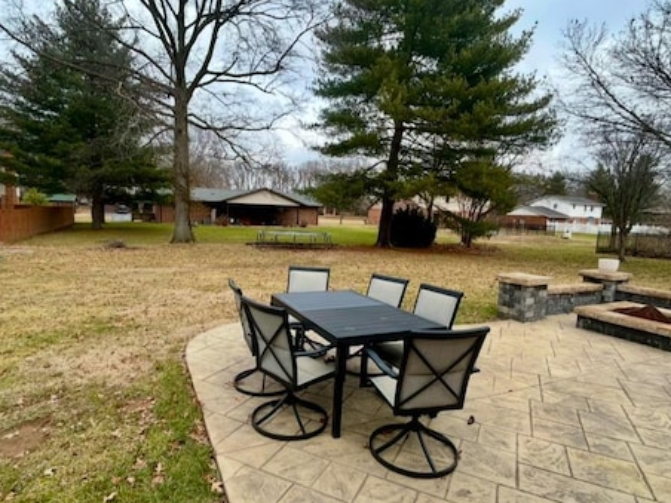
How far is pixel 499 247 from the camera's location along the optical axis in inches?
857

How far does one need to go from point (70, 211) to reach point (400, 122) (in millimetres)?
22464

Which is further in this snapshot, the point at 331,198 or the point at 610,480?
the point at 331,198

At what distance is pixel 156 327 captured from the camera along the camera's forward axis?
5.36 meters

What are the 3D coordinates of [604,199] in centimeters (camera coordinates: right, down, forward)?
(1172, -227, 1772)

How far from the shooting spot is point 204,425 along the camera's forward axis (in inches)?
117

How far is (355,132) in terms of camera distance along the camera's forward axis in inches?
559

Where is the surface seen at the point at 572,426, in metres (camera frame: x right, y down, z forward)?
(1.80, 1.33, 3.09)

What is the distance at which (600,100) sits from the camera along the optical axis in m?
12.7

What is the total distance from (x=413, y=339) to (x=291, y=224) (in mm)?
35950

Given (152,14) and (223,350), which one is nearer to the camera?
(223,350)

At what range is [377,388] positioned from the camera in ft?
8.95

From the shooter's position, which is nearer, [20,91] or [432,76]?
[432,76]

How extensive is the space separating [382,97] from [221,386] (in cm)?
1127

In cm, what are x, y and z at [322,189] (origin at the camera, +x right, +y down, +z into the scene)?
(-49, -229, 1454)

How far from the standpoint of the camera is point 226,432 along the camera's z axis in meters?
2.84

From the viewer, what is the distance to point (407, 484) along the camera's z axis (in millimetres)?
2345

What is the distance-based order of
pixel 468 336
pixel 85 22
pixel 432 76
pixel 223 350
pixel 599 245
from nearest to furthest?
pixel 468 336 < pixel 223 350 < pixel 432 76 < pixel 85 22 < pixel 599 245

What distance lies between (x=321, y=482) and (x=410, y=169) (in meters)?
13.1

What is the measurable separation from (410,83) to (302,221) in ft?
84.6

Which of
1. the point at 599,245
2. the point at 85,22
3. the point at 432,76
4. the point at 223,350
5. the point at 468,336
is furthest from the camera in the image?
the point at 599,245

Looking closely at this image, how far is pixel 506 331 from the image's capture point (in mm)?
5478

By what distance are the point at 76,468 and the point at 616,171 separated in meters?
19.5
